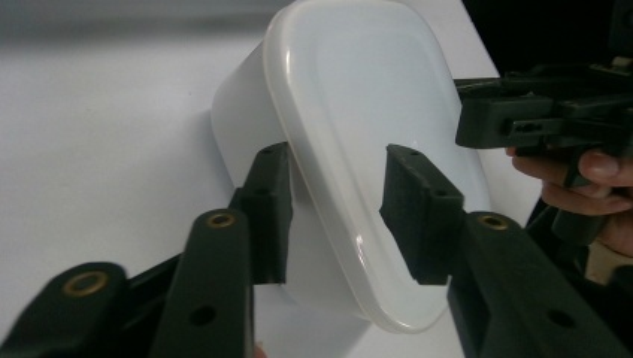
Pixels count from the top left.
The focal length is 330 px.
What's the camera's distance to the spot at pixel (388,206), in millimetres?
100
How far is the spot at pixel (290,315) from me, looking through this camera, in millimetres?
154
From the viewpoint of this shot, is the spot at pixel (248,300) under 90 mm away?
Yes.
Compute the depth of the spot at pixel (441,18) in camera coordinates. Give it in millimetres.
401
